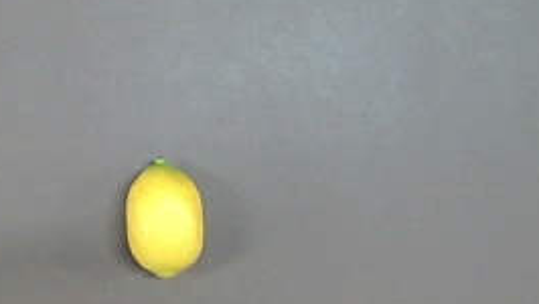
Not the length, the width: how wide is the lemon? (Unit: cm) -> 5.7
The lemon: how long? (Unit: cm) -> 8.9
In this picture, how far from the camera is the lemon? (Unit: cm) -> 58.5
